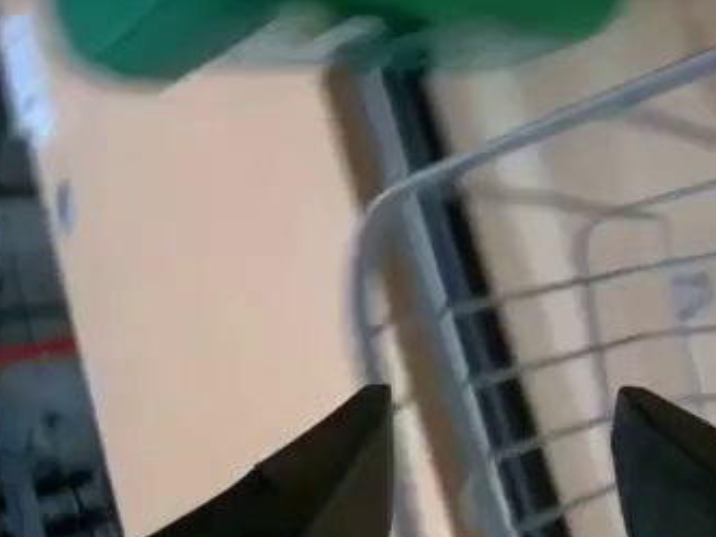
### Does the spot at x=106, y=400 sit beyond the 100 cm mark from the camera?
No

### Tell me the distance from the viewpoint to the spot at x=196, y=318. Report lengths in centimeters. Digits only.
60.9

### Determine whether the spot at x=689, y=192 is positioned at a distance of less than 17 cm from the camera.
No

### Tell me the distance from the viewpoint to the spot at x=686, y=97. Report lengths in centimeters. Digits only.
25.6

### Give me the range from the camera to the spot at x=224, y=125. Report lengths in centimeters. Digits only.
52.8

### Going by depth from the camera, is the spot at x=97, y=374 the nearer one relative to the spot at x=474, y=7?
No

